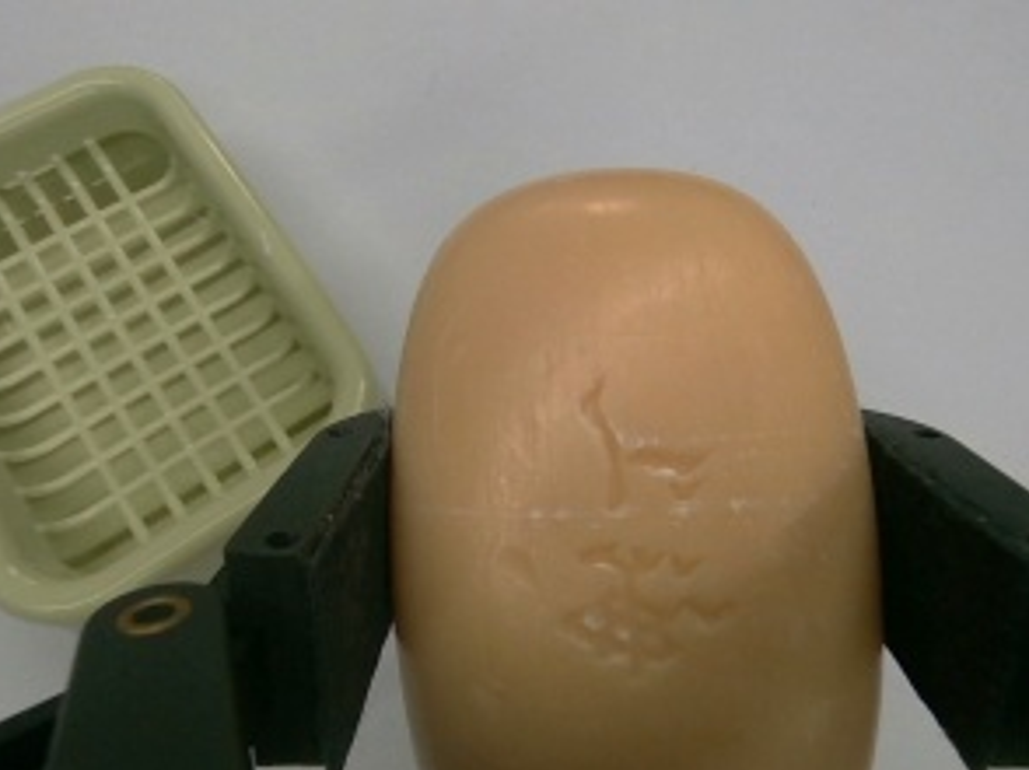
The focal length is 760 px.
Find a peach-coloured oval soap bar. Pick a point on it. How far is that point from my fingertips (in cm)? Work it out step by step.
Where the fingertips would meet: pixel (607, 470), depth ≈ 11.4 cm
Peach-coloured oval soap bar: pixel (638, 544), depth ≈ 7.5 cm
Forward = object depth − fingertip depth = 7.5 − 11.4 = -3.9 cm
Right of the fingertips ≈ 0.0 cm
Down from the fingertips ≈ 0.5 cm
Straight-line distance = √(forward² + right² + down²) = √((-3.9)² + 0.0² + 0.5²) = 3.9 cm
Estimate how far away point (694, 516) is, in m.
0.075
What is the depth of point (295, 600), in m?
0.066
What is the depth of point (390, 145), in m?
0.220
